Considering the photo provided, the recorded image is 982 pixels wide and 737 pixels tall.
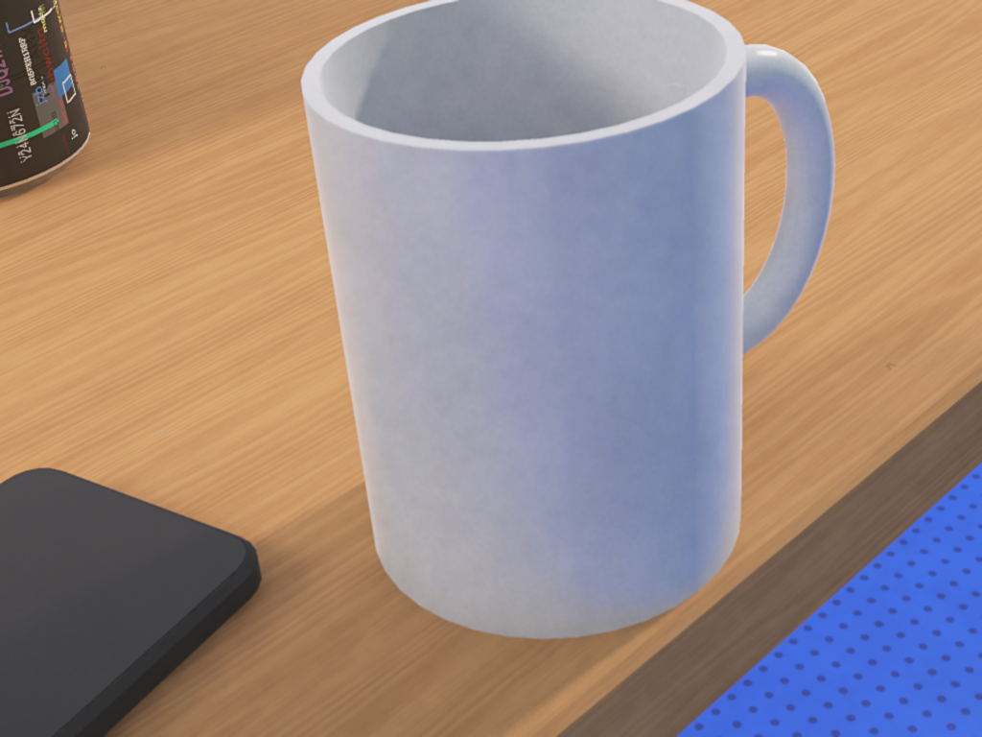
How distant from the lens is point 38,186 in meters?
0.47

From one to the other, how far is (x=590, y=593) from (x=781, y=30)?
0.32 m

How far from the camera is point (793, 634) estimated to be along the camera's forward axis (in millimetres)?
1558

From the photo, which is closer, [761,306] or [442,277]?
[442,277]

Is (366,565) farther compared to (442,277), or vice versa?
(366,565)

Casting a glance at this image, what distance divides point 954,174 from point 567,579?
0.708ft

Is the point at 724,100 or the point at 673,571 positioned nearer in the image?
the point at 724,100

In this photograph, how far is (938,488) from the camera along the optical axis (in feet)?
1.11

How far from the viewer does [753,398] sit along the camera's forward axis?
0.33 meters

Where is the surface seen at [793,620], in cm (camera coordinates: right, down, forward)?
(6.3, 5.3, 30.7)

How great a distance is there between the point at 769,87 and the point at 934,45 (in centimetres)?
24.8

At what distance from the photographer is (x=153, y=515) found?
301 millimetres

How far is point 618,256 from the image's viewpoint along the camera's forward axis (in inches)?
9.14

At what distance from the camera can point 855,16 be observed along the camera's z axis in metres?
0.53

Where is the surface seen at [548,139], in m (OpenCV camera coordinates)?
(0.009, -0.034, 0.221)

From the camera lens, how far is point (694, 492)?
0.27m

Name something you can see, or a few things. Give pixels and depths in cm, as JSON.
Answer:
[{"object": "mug", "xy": [555, 294], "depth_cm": 23.3}]

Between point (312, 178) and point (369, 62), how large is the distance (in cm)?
18.3
